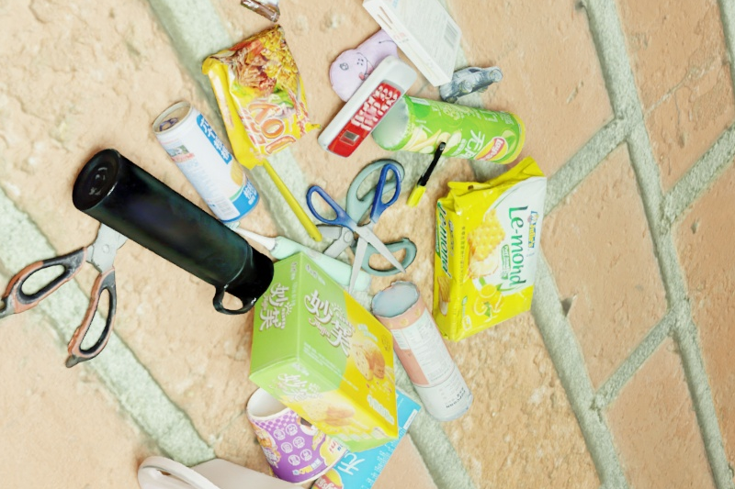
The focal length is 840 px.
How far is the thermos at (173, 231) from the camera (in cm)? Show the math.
Edge pixels: (82, 167), (260, 296)
True size across the line of sight ≈ 22.8 cm
Size in pixels = √((260 − 82)² + (296 − 167)²) = 220 px
Depth = focal length × true size / size in pixels = 840 × 22.8 / 220 = 87.1 cm
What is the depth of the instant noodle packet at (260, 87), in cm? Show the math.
Edge pixels: (238, 41), (281, 150)
True size across the line of sight ≈ 12.6 cm
Size in pixels = √((281 − 238)² + (150 − 41)²) = 117 px
Depth = focal length × true size / size in pixels = 840 × 12.6 / 117 = 90.5 cm
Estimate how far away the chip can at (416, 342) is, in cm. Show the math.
Edge pixels: (386, 287), (458, 418)
True size across the line of sight ≈ 20.4 cm
Size in pixels = √((458 − 386)² + (418 − 287)²) = 149 px
Depth = focal length × true size / size in pixels = 840 × 20.4 / 149 = 115.0 cm
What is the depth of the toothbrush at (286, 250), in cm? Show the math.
Edge pixels: (225, 224), (369, 286)
True size across the line of sight ≈ 18.8 cm
Size in pixels = √((369 − 225)² + (286 − 224)²) = 157 px
Depth = focal length × true size / size in pixels = 840 × 18.8 / 157 = 100.6 cm
